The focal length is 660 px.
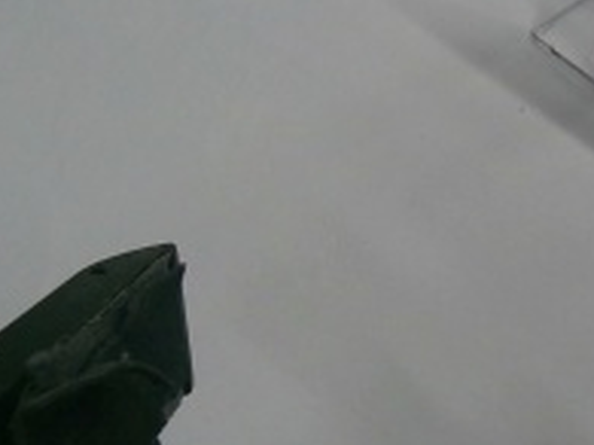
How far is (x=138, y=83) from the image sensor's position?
0.842 ft

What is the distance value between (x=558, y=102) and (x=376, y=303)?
0.337 ft

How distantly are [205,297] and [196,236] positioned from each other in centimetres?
2.2

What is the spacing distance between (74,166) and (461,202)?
129 mm

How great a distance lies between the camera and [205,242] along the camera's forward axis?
0.705 feet

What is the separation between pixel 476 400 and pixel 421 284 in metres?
0.04

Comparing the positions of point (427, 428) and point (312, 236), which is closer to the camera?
point (427, 428)

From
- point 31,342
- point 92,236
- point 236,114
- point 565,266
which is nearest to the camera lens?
point 31,342

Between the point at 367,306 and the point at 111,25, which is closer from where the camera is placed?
the point at 367,306

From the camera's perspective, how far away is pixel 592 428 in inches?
6.46

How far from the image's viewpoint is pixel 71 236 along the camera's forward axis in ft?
0.73

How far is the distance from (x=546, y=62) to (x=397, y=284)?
10.9 centimetres

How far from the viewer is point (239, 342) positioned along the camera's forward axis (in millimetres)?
195

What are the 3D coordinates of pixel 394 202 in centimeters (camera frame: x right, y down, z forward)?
(3.2, -0.6, 21.3)

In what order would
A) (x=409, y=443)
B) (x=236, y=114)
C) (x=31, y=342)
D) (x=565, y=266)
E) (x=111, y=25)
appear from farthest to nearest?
1. (x=111, y=25)
2. (x=236, y=114)
3. (x=565, y=266)
4. (x=409, y=443)
5. (x=31, y=342)

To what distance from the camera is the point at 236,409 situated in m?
0.18

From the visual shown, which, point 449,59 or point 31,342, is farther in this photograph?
point 449,59

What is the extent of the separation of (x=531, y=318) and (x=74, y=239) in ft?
0.47

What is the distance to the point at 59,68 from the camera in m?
0.27

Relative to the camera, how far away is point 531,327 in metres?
0.18

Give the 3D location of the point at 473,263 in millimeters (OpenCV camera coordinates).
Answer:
(54, 13, 196)

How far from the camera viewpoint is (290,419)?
0.18 m

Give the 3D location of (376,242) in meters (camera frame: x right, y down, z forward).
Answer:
(0.025, 0.006, 0.205)
